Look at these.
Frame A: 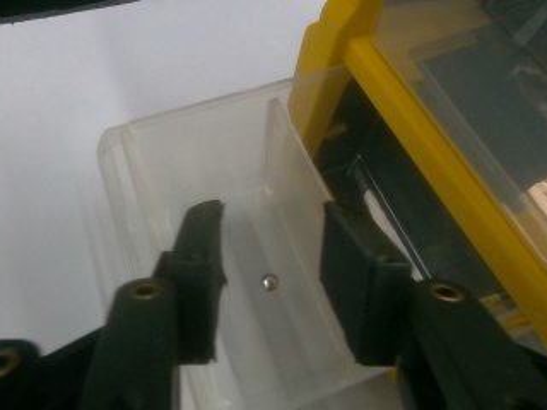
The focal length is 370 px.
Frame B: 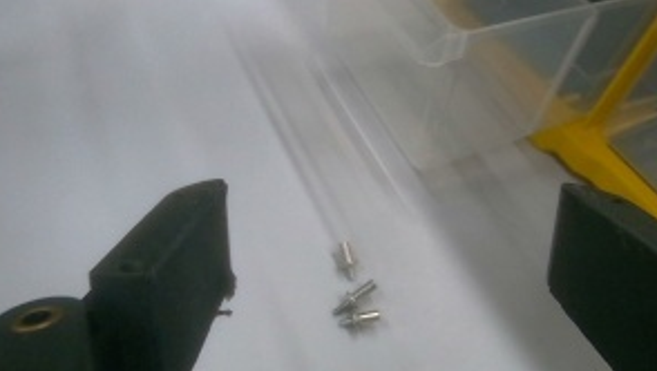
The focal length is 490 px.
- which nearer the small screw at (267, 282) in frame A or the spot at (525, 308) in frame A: the spot at (525, 308) in frame A
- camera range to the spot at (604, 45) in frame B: 0.206 metres
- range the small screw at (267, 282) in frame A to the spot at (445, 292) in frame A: 0.160 metres
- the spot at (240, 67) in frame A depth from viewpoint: 0.305 metres
